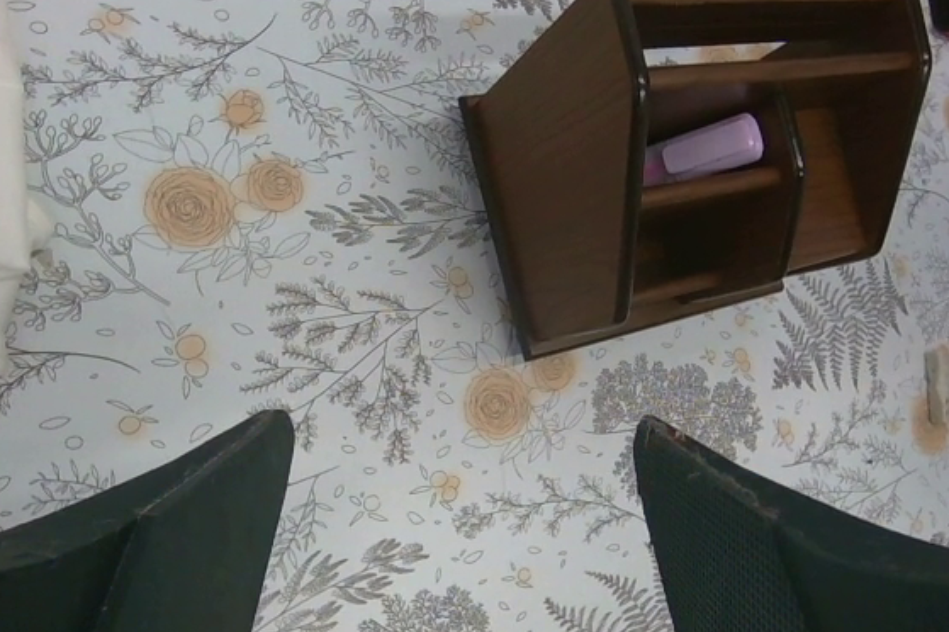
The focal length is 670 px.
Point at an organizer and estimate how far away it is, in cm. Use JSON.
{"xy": [603, 255], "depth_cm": 28.5}
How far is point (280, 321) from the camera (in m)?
0.32
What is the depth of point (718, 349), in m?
0.43
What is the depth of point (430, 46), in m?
0.37
